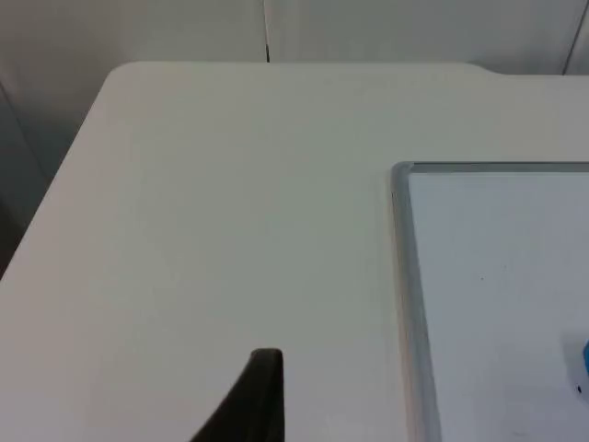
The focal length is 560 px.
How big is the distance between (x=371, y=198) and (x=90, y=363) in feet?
1.022

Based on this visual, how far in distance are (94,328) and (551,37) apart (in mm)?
666

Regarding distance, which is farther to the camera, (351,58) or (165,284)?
(351,58)

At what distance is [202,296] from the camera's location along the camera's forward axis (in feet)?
1.646

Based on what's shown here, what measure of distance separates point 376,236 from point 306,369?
0.536ft

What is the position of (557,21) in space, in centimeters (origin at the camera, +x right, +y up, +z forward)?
(33.4, 27.0, 73.4)

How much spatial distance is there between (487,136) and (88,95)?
56.1 centimetres

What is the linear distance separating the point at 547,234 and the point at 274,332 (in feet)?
0.930

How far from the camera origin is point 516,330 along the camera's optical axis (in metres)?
0.474

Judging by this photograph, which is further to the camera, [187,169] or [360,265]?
[187,169]

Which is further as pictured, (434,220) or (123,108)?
(123,108)

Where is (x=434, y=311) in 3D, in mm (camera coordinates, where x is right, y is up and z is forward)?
(118, -69, 488)

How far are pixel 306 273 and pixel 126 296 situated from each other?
6.36 inches

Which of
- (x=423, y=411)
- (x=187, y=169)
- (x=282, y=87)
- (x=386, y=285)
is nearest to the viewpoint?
(x=423, y=411)

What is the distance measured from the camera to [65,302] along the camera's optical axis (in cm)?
49.8

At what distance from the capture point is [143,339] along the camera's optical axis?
47.1cm

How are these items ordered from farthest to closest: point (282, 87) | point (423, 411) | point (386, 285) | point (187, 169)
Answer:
point (282, 87) > point (187, 169) > point (386, 285) > point (423, 411)

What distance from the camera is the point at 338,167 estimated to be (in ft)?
2.056

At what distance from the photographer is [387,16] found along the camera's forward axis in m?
0.732

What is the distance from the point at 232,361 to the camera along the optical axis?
1.496 feet

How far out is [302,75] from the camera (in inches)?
30.00

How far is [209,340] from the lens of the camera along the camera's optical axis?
1.542 feet

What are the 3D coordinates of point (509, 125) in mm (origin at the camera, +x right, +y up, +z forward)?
(251, 125, 676)
